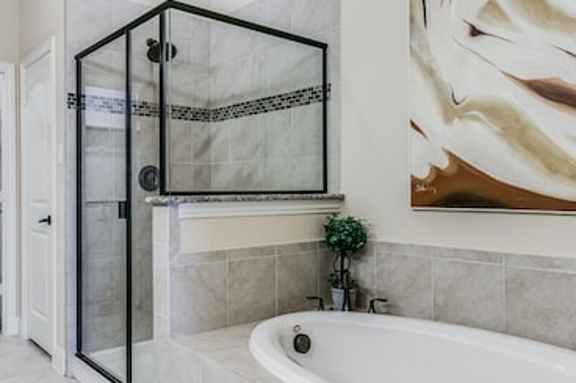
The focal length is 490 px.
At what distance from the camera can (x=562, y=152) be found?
188 cm

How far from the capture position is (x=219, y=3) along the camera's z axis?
3380 millimetres

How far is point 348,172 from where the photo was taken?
2566 millimetres

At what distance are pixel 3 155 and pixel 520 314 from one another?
11.1 ft

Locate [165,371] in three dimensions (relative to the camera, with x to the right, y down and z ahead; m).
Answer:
(-0.49, 0.71, 1.90)

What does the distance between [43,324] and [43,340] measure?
10 centimetres

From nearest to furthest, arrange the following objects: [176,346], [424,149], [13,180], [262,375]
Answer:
[262,375]
[176,346]
[424,149]
[13,180]

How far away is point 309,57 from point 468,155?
3.29ft

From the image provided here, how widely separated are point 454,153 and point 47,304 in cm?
258

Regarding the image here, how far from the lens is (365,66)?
8.12 ft

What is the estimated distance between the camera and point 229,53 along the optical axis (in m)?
2.52

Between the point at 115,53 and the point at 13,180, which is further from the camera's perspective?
the point at 13,180

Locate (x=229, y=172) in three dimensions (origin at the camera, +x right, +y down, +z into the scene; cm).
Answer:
(-30, -9, 242)

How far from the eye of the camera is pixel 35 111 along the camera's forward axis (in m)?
3.22

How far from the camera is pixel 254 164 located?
8.43 ft

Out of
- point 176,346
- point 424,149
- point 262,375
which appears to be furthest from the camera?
point 424,149

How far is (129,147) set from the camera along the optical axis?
2.47 m

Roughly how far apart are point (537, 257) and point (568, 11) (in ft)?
2.87

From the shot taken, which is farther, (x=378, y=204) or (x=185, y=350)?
(x=378, y=204)

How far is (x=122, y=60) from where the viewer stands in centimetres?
253

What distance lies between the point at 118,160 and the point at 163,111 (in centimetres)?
49

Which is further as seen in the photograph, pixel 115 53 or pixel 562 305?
pixel 115 53

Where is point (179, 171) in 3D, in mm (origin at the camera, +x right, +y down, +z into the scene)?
(-505, -94, 2202)
